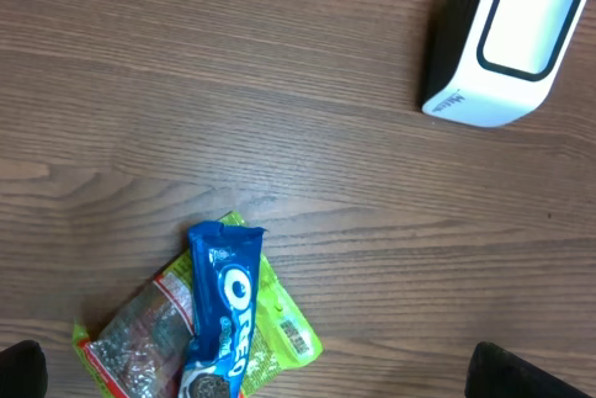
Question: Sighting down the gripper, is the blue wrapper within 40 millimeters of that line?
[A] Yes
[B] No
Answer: B

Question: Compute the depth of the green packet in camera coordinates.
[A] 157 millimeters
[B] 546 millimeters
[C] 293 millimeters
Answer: C

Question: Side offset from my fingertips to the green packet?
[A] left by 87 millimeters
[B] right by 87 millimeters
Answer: A

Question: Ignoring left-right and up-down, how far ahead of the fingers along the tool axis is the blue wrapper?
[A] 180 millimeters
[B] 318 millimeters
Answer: A

